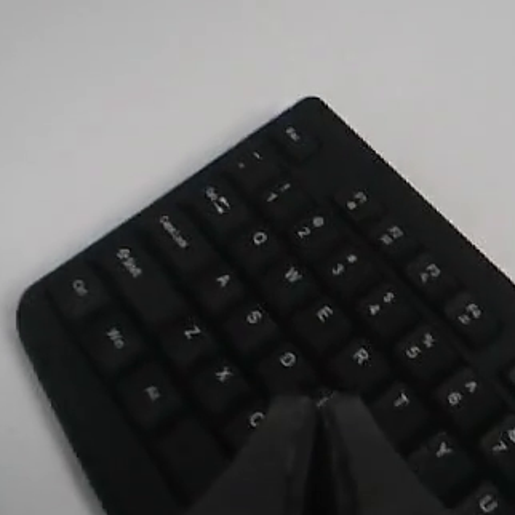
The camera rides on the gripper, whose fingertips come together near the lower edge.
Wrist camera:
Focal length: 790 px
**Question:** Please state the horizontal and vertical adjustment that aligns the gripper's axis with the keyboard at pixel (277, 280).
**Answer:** 1.0cm left, then 2.1cm down

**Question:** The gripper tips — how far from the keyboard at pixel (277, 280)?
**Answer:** 14.6cm

